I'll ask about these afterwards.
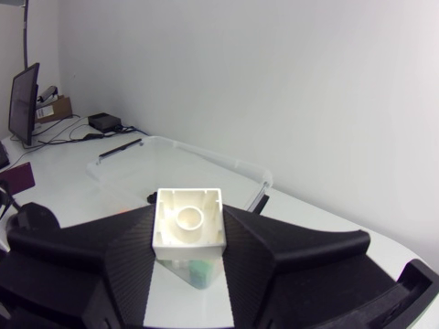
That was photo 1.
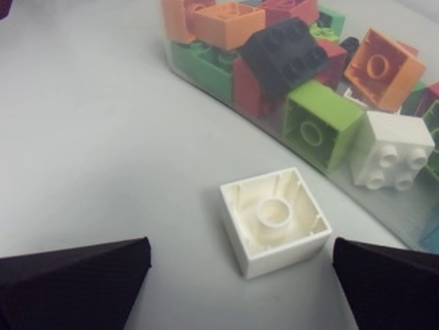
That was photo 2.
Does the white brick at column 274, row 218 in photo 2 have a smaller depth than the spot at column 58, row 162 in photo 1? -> yes
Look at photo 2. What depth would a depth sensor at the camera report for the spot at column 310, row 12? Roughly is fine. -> 91 mm
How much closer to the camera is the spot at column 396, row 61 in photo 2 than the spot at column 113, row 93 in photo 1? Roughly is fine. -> 978 mm
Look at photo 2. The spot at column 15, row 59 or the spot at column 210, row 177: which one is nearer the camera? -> the spot at column 210, row 177
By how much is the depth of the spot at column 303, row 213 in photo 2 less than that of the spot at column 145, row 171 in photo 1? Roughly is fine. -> 339 mm
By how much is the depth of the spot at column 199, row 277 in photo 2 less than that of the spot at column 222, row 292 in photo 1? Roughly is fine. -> 202 mm
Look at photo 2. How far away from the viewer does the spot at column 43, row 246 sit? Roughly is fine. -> 119 mm
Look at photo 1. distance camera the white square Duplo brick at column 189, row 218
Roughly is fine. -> 99 mm
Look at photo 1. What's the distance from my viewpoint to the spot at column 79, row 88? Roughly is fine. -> 1444 mm
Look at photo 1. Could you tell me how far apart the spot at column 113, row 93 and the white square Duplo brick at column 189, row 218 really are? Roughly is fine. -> 1213 mm
